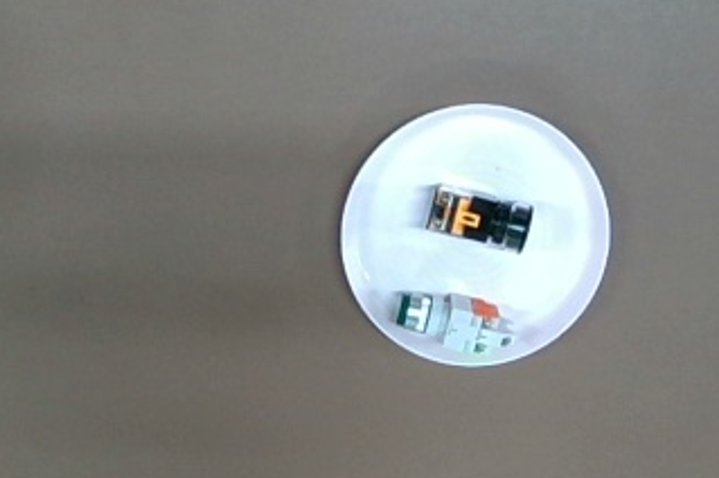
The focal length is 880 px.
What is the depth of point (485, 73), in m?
0.594
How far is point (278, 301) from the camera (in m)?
0.632
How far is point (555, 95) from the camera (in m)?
0.597
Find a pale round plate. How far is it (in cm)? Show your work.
Position in the image: (492, 149)
Opposite edges: (341, 234), (609, 234)
Apparent size = 609 - 341 = 268 px
Physical size: about 18.6 cm
Depth = focal length * physical size / apparent size = 880 * 18.6 / 268 = 61.1 cm
